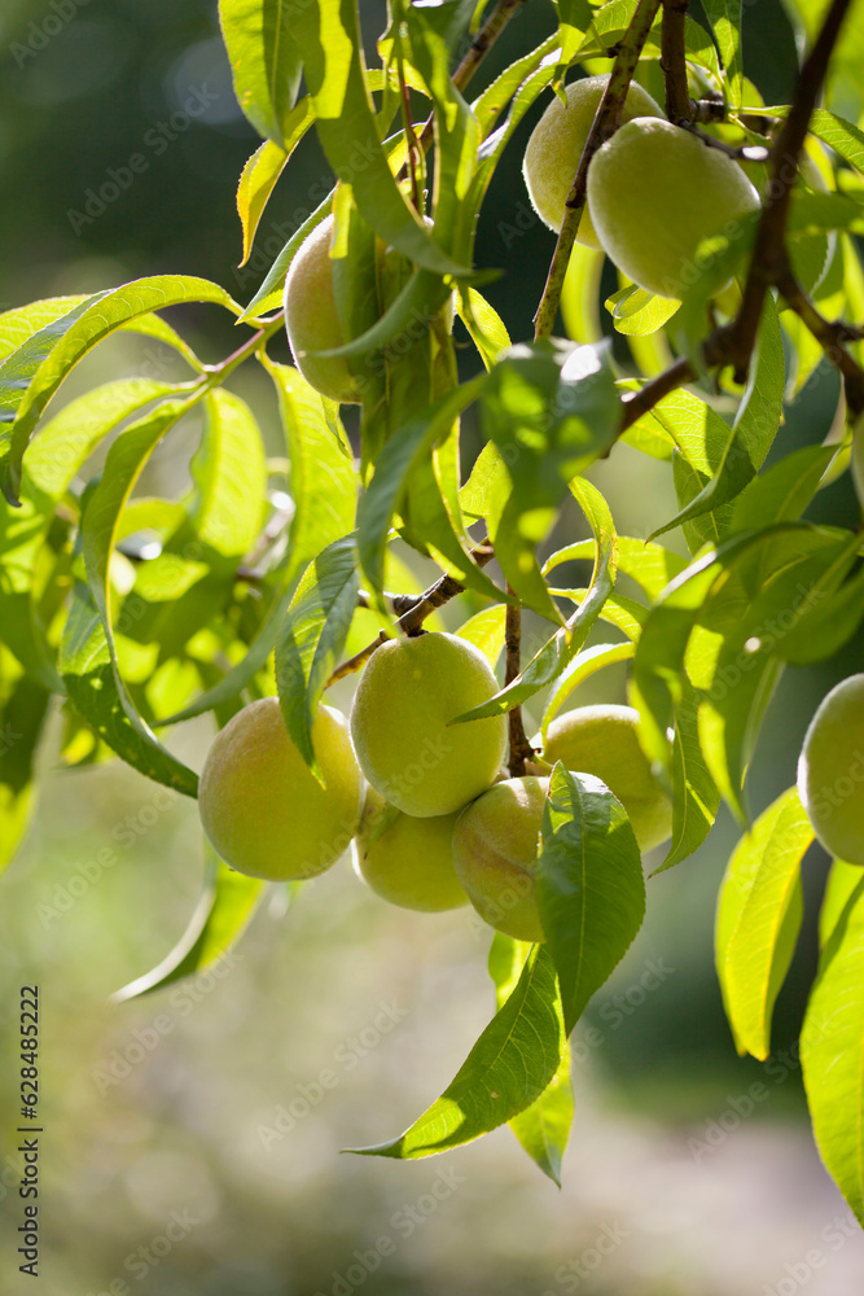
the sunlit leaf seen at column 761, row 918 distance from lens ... 20.2 inches.
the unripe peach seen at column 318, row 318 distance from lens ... 17.0 inches.
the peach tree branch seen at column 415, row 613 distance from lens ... 19.3 inches.
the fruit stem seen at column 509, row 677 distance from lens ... 19.5 inches.
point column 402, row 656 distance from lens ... 19.0 inches.
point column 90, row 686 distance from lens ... 23.0 inches.
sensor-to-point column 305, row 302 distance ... 17.1 inches.
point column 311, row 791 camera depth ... 20.4 inches.
